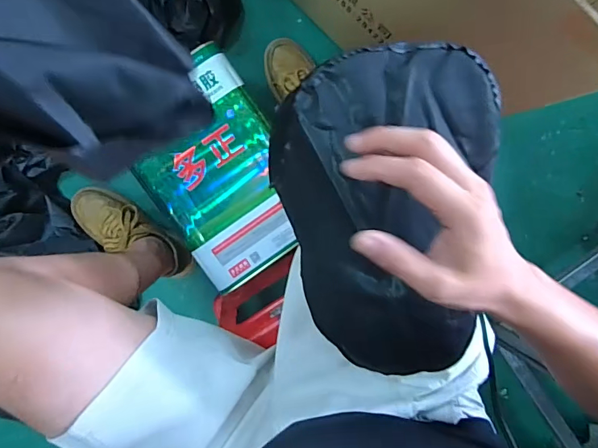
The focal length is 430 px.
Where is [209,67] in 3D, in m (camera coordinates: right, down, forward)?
(-0.142, -0.248, 0.680)

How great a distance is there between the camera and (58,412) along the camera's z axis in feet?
1.37

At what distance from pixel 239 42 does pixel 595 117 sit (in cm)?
78.9

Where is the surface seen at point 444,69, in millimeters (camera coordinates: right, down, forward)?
(128, -135, 376)

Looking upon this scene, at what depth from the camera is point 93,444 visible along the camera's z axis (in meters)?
0.42

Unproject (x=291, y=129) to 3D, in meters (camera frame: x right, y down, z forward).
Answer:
(-0.007, -0.086, 0.394)

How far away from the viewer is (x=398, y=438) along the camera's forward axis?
0.39 m

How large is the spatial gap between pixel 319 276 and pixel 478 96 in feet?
0.78

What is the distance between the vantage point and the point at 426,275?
0.28 meters

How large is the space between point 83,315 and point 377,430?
1.038ft

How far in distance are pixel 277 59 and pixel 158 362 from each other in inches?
24.46

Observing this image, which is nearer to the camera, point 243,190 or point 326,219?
point 326,219

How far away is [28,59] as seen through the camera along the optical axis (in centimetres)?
22.2

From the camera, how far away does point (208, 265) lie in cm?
71.2

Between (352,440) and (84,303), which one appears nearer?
(352,440)

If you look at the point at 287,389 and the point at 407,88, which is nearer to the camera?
the point at 407,88

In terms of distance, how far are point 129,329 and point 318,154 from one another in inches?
11.46

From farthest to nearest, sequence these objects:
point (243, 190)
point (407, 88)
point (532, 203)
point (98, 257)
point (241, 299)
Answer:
point (532, 203) → point (241, 299) → point (243, 190) → point (98, 257) → point (407, 88)

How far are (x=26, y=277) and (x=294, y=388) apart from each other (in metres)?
0.31

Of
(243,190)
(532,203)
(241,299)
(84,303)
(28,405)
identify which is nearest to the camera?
(28,405)

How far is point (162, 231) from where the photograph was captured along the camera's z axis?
87.3cm

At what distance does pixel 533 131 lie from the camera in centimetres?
94.3

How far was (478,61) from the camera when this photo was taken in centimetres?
38.1
